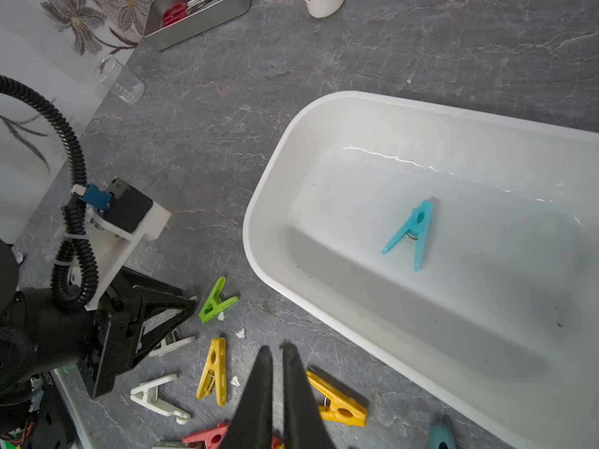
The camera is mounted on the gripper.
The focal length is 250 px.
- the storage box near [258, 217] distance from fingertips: 139 millimetres
